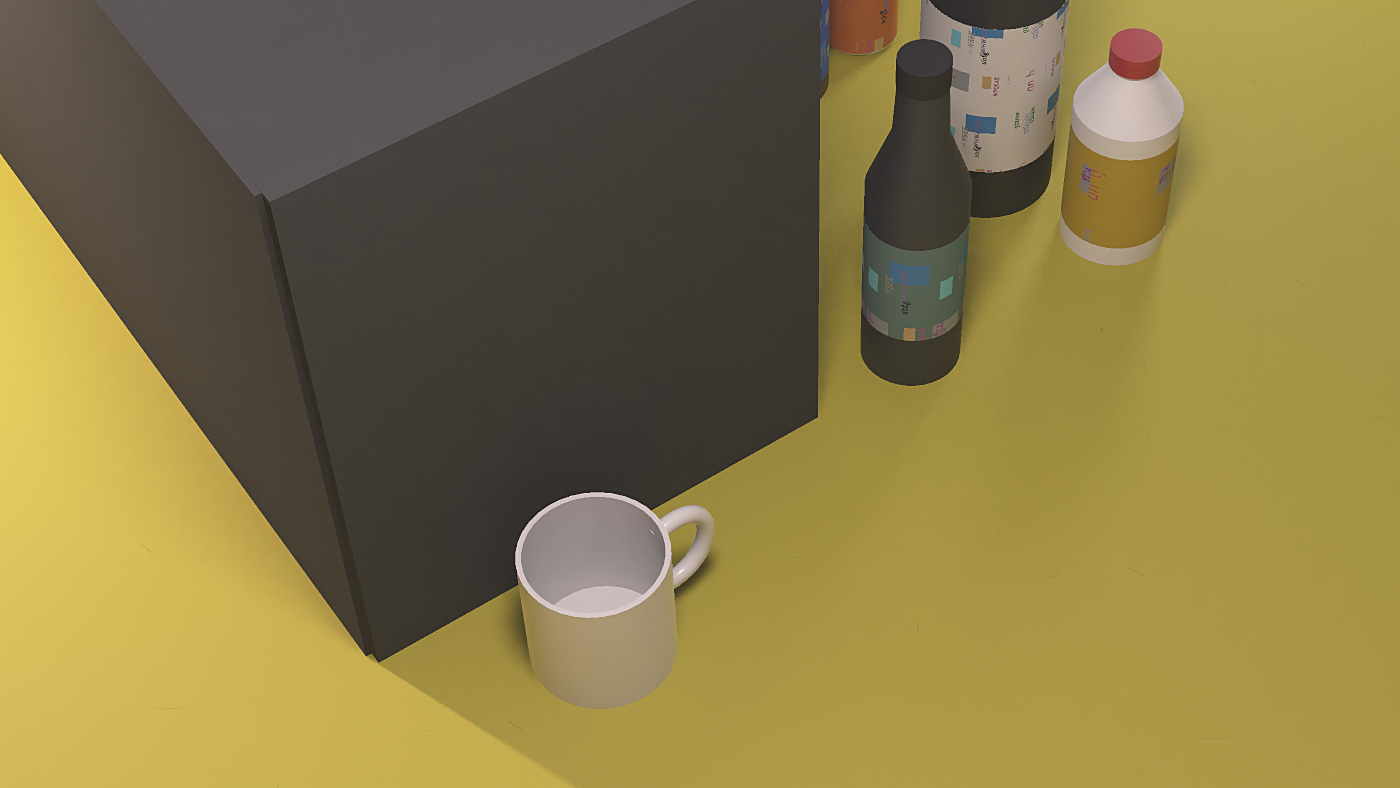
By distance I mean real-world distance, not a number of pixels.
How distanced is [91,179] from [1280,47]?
78.4 centimetres

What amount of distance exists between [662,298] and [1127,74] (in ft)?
1.083

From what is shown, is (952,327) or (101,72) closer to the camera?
(101,72)

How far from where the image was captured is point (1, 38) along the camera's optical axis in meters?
1.392

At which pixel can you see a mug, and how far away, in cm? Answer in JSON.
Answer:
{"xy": [603, 574], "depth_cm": 133.1}

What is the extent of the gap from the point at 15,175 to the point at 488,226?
0.559 meters

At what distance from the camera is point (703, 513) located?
1292 millimetres

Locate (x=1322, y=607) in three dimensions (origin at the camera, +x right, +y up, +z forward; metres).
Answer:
(0.340, -0.117, 1.319)

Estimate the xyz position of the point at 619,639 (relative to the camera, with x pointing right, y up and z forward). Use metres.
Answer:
(-0.042, -0.127, 1.246)

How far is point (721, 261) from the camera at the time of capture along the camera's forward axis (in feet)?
4.154

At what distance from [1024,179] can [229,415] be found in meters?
0.514

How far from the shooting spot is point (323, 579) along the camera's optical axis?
1320 mm

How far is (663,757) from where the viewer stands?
127.0cm

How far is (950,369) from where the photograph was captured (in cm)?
143.7

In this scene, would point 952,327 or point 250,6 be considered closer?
point 250,6

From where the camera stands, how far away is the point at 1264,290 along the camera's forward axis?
1.473 m

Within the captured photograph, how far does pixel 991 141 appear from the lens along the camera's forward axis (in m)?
1.470

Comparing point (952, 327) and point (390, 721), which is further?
point (952, 327)
